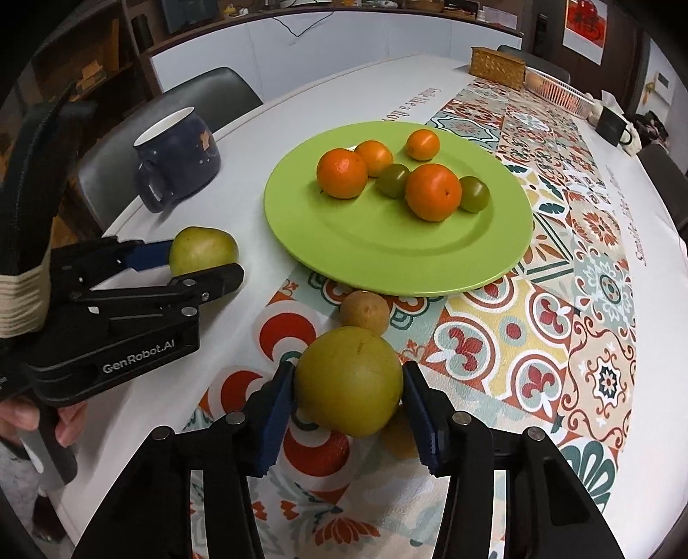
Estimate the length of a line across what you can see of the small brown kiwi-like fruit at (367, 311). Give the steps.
Actual span ≈ 2.6 cm
Edge pixels: (341, 304), (389, 317)
Apparent span = √((389 − 341)² + (317 − 304)²) = 50 px
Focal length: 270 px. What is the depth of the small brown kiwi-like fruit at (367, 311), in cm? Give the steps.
Depth = focal length × actual span / apparent span = 270 × 2.6 / 50 = 14.0 cm
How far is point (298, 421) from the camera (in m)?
0.13
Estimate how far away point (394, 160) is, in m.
0.23
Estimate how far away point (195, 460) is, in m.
0.06
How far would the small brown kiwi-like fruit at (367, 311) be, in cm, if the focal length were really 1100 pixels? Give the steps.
Depth = focal length × actual span / apparent span = 1100 × 2.6 / 50 = 57.2 cm
